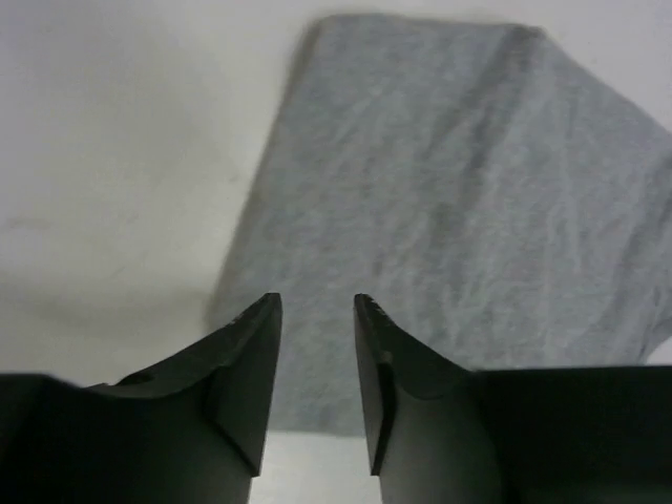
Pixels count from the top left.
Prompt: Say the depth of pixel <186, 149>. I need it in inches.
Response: 6.9 in

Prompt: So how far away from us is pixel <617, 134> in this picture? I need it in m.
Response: 0.336 m

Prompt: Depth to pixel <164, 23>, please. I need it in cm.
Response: 16.8 cm

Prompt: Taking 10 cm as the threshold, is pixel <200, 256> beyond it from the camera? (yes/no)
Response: yes

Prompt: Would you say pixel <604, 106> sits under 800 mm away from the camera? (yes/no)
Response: yes

